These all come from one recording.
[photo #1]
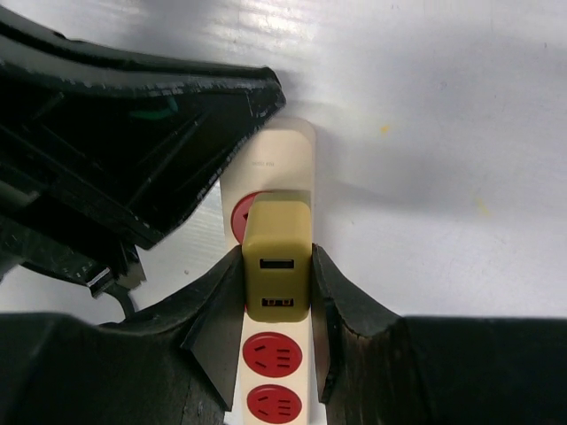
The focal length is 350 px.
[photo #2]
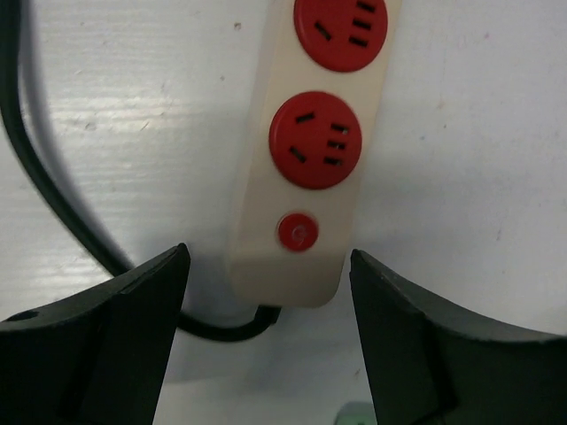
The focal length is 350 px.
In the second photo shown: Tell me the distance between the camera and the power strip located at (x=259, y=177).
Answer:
About 12.7 cm.
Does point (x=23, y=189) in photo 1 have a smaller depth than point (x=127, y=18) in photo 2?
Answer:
Yes.
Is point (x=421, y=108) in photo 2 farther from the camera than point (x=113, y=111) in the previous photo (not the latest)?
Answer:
Yes.
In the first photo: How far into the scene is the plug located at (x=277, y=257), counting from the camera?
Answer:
About 13.4 cm.
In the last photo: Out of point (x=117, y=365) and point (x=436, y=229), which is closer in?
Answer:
Point (x=117, y=365).
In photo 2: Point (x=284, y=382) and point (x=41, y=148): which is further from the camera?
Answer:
Point (x=284, y=382).
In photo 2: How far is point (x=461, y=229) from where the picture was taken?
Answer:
About 18.4 cm.
